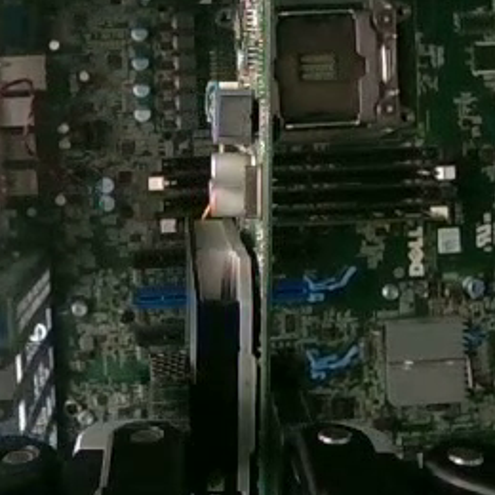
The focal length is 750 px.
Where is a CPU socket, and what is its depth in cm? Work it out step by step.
Position in the image: (336, 54)
Edges: (341, 6), (341, 126)
Apparent size = 126 − 6 = 120 px
True size ≈ 6.3 cm
Distance from the camera = focal length × true size / apparent size = 750 × 6.3 / 120 = 39.4 cm
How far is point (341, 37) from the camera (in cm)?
39.2
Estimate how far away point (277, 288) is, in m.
0.391
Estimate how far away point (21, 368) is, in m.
0.315
